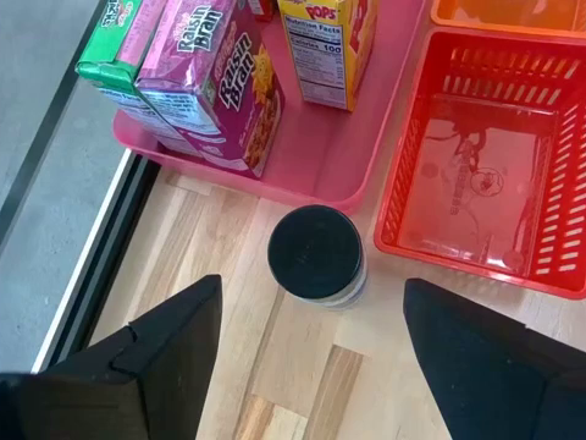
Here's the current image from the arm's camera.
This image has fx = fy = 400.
### Is the spot at pixel column 278, row 366 further away from the camera than the black-lidded jar located at column 314, row 254? Write 1 for yes and 0 for no.
1

### How far does the black-lidded jar located at column 314, row 254 sit from the spot at pixel column 278, row 366?
13.2 cm.

### Work out how far the spot at pixel column 413, row 170 is from the camera's viewpoint.
29.0 cm.

### From where this photo was taken, how far away is the spot at pixel column 313, row 407?
26.8 cm.

### Which one is deeper in the image, the spot at pixel column 14, row 126 or the spot at pixel column 477, row 53?
The spot at pixel column 14, row 126.

### Measure how far the spot at pixel column 14, row 126 and the spot at pixel column 437, row 93 are from each other.
165.9 cm.

